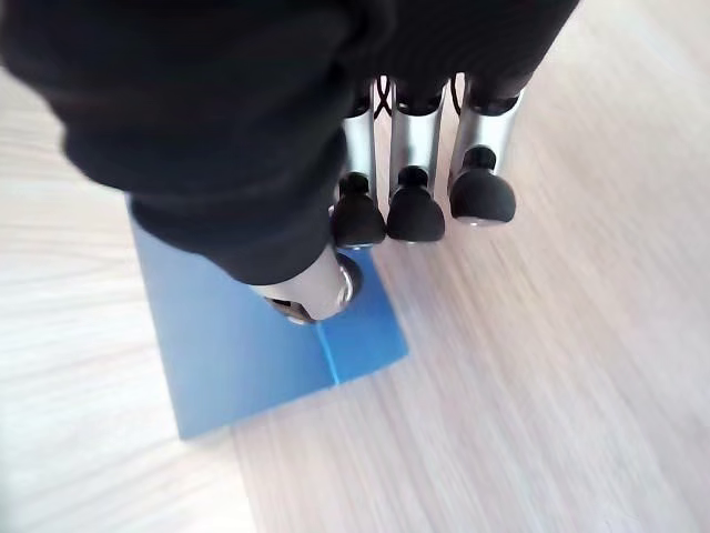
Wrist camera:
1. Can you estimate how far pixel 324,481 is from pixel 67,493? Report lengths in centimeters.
About 18.6 centimeters.
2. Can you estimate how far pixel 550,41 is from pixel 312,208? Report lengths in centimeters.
About 6.3 centimeters.
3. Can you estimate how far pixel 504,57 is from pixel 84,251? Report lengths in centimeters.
About 37.8 centimeters.
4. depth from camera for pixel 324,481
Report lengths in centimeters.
Looks like 26.1 centimeters.
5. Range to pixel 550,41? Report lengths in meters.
Somewhere near 0.075 meters.
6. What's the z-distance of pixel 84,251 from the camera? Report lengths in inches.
Close to 13.1 inches.
